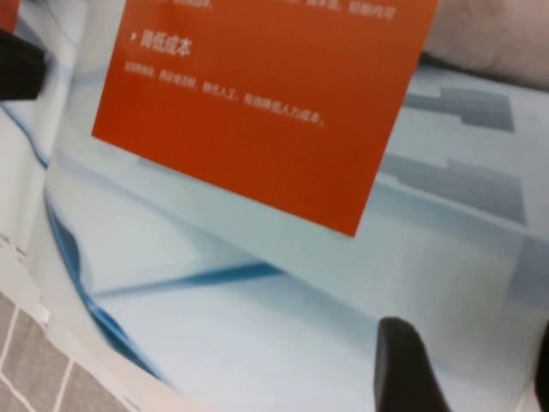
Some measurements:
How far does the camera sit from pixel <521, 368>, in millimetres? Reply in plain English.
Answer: From the viewpoint of this photo, pixel <521, 368> is 125 millimetres away.
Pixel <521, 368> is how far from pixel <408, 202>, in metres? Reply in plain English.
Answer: The actual distance between pixel <408, 202> and pixel <521, 368> is close to 0.048 metres.
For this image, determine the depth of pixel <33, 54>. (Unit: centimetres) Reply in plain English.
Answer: Pixel <33, 54> is at a depth of 23.5 centimetres.
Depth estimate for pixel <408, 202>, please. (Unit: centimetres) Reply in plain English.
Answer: Along the camera's viewing axis, pixel <408, 202> is 13.7 centimetres out.
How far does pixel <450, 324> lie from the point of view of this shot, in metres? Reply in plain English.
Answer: The distance from the camera to pixel <450, 324> is 0.132 metres.
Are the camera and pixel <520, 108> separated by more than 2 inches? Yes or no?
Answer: yes
